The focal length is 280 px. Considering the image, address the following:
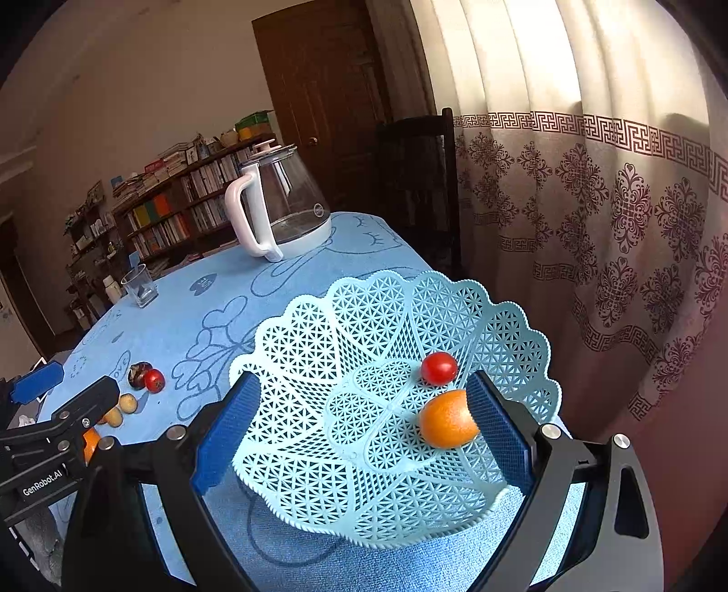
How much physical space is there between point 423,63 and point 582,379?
1.61 m

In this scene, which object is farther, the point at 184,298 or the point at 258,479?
the point at 184,298

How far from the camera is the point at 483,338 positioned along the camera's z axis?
0.20 metres

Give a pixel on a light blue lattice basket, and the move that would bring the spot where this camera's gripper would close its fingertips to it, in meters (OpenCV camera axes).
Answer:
(319, 456), offset (-0.030, 0.071, 0.038)

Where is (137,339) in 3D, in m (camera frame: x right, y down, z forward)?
(-0.389, 0.072, 0.368)

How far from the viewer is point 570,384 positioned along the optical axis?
0.51m

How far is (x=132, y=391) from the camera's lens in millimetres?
268

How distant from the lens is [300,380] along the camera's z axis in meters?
0.22

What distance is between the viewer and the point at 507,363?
17.9cm

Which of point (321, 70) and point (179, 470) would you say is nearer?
point (179, 470)

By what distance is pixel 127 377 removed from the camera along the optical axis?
29.2 cm

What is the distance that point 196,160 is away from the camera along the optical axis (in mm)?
1593

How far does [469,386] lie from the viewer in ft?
0.34

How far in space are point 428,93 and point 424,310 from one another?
154.7 centimetres

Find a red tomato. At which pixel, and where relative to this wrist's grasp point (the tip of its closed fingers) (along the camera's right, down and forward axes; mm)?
(439,368), offset (57, 15, 67)

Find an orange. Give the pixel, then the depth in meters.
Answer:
[448, 419], 0.149 meters

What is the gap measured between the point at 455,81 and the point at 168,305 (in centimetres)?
113.0

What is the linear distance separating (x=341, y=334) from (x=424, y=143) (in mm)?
1138

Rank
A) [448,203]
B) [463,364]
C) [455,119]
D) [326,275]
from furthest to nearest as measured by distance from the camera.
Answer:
[448,203] > [455,119] > [326,275] > [463,364]

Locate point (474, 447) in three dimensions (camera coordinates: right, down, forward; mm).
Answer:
(73, 96, 150)
